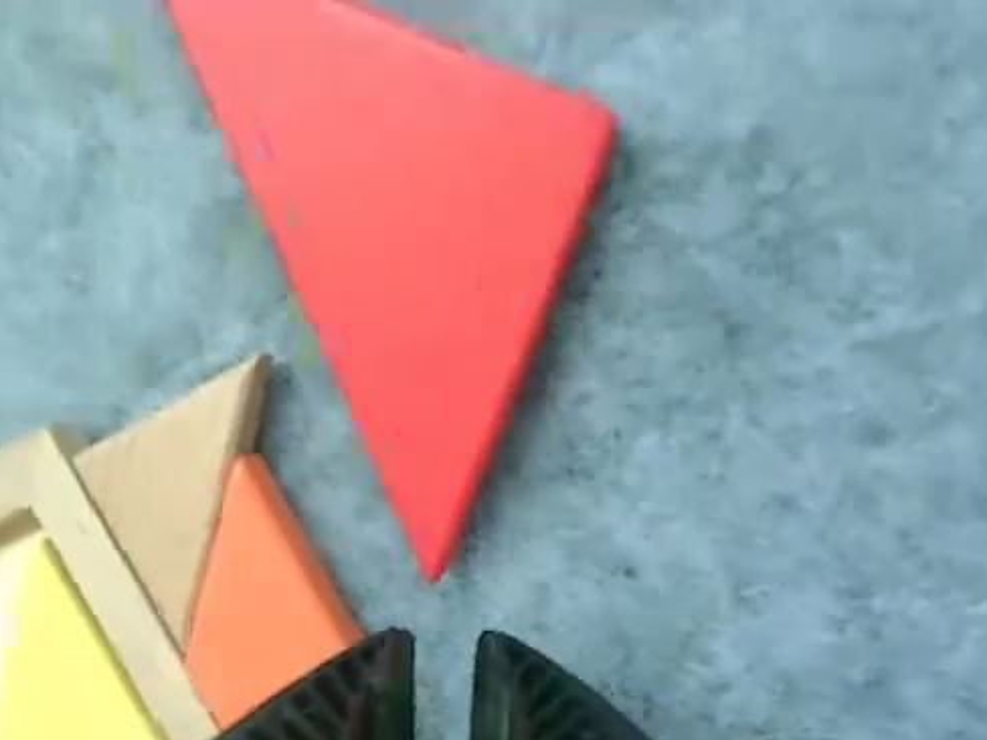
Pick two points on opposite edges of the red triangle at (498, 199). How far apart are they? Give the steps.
Actual size ≈ 4.7 cm
Edges: (295, 292), (612, 148)
Size in pixels = √((612 − 295)² + (292 − 148)²) = 348 px
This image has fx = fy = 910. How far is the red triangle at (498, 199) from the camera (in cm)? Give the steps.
Depth = focal length × actual size / size in pixels = 910 × 4.7 / 348 = 12.3 cm
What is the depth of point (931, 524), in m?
0.126
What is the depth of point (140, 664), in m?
0.144
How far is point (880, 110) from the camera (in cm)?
11.8
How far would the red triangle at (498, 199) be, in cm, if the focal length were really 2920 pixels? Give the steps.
Depth = focal length × actual size / size in pixels = 2920 × 4.7 / 348 = 39.4 cm
